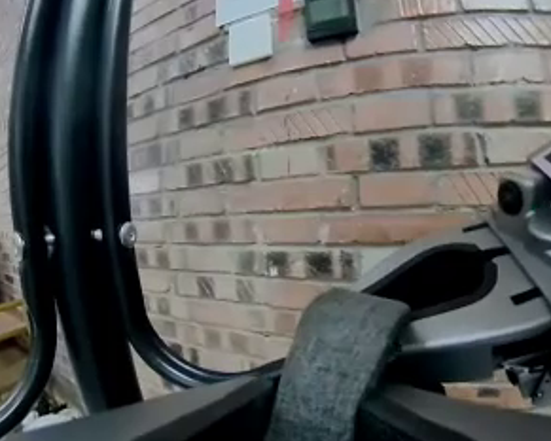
What's the z-distance of the strap at x=334, y=388 from the camera?
a: 14 cm
b: 8 cm
Answer: b
Checking: how far is the spot at pixel x=250, y=351 from my camera right now?
a: 55 cm
b: 106 cm
Answer: a
What's the distance from my viewpoint to the spot at pixel x=199, y=317?
a: 120 cm
b: 60 cm
Answer: b
Which lies at the greater depth: the spot at pixel x=80, y=137 or the spot at pixel x=394, y=322?
a: the spot at pixel x=394, y=322
b: the spot at pixel x=80, y=137
Answer: b
What's the distance from my viewpoint to the spot at pixel x=428, y=50?
a: 37 cm
b: 74 cm
Answer: a
Straight-line distance, the strap at x=334, y=388 to the spot at pixel x=250, y=351?
a: 52 cm
b: 80 cm
c: 186 cm
d: 122 cm
Answer: a
Give the depth of the spot at pixel x=108, y=110 relative to the camera.
a: 4 cm
b: 19 cm
c: 7 cm
d: 11 cm
Answer: d
What is the distance between the camera and the spot at pixel x=468, y=320?
a: 14 cm
b: 20 cm
c: 10 cm
Answer: c
